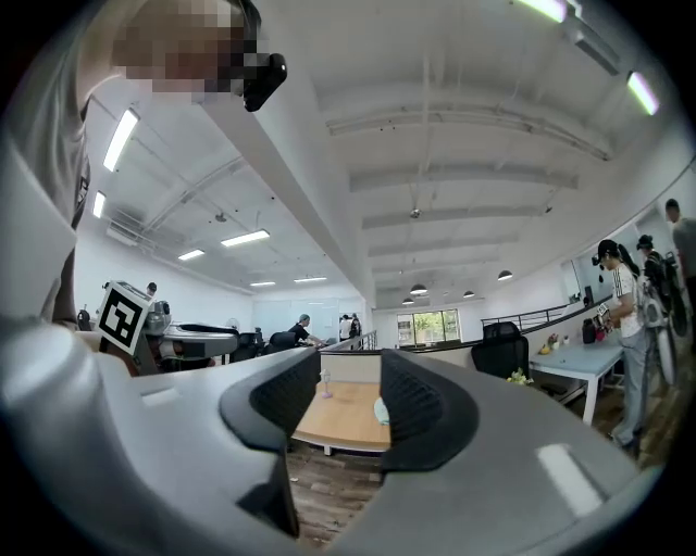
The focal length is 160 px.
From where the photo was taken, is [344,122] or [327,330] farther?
[327,330]

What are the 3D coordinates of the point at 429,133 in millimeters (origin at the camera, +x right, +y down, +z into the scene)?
(1137, -1927, 1738)

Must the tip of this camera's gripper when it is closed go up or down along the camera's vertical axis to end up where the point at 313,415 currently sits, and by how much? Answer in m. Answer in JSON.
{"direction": "down", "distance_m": 0.730}

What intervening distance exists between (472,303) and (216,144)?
8.98 metres

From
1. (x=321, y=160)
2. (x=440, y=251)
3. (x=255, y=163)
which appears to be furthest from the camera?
(x=440, y=251)

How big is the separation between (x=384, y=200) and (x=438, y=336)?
5756 mm

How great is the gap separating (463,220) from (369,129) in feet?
12.07

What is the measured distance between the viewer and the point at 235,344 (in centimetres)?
19.1

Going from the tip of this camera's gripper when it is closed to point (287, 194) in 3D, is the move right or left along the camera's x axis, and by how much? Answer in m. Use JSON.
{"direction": "left", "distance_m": 0.437}

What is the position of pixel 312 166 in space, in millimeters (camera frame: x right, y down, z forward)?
(-302, -916, 1278)

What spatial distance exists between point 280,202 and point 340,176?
5.309 ft

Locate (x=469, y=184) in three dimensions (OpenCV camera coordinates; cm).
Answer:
(252.3, -180.7, 269.8)

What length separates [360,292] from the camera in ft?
14.93

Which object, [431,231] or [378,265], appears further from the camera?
[378,265]

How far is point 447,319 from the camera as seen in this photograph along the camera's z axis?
6106 millimetres

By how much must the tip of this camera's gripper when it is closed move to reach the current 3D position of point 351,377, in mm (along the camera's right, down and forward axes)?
(46, 873, 1175)

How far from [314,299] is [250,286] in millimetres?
2873

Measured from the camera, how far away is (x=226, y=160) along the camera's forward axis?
1794mm

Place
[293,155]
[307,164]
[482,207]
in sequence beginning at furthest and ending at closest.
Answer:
[482,207] > [307,164] > [293,155]

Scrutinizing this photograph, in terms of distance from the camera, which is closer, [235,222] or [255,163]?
[255,163]

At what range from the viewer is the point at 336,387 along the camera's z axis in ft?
3.77

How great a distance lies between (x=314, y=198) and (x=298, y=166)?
1.026 feet

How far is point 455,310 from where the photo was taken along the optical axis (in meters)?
6.23

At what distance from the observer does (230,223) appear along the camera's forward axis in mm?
3581

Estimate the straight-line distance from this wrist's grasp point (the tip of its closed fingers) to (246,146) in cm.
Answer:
113.3

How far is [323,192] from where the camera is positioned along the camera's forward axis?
60.20 inches

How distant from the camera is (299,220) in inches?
56.14
